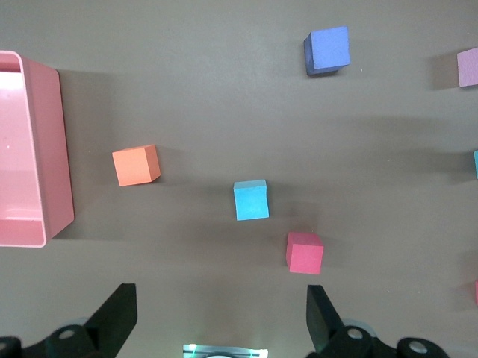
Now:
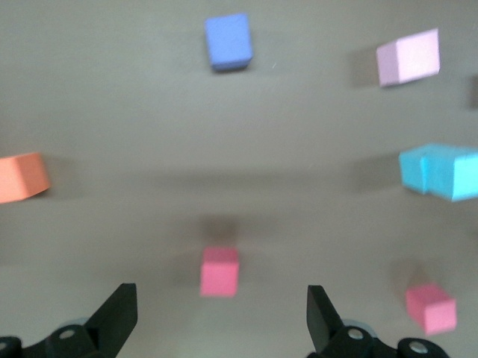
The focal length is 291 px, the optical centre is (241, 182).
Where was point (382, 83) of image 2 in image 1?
[461, 84]
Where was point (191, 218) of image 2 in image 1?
[279, 204]
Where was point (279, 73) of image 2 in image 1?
[366, 77]
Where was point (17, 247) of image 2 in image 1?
[130, 225]
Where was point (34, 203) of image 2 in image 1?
[148, 187]
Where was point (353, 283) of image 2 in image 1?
[423, 271]
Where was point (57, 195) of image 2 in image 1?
[166, 181]
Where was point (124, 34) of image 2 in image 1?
[234, 44]
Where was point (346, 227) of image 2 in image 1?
[419, 218]
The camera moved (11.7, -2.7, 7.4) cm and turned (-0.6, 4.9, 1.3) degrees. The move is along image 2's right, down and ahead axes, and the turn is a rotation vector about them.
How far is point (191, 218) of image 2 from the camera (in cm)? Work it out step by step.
Match in image 1: (279, 204)
Lens distortion: small
With the camera's turn undone = (279, 204) rotated by (0.6, -4.9, -1.3) degrees = (254, 200)
Parallax in x = 254 - 191 = 63 px
Pixels from centre = 254 - 241 = 13 px
Depth = (focal length × move right - pixels from centre × move ahead) / parallax = (291 × 11.7 - 13 × 7.4) / 63 = (3404.7 - 96.2) / 63 = 3308.5 / 63 = 52.5 cm
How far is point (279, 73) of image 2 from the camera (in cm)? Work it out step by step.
Match in image 1: (366, 77)
Lens distortion: small
With the camera's turn undone = (366, 77) rotated by (0.6, -4.9, -1.3) degrees = (336, 74)
Parallax in x = 336 - 279 = 57 px
Pixels from centre = 336 - 241 = 95 px
Depth = (focal length × move right - pixels from centre × move ahead) / parallax = (291 × 11.7 - 95 × 7.4) / 57 = (3404.7 - 703) / 57 = 2701.7 / 57 = 47.4 cm
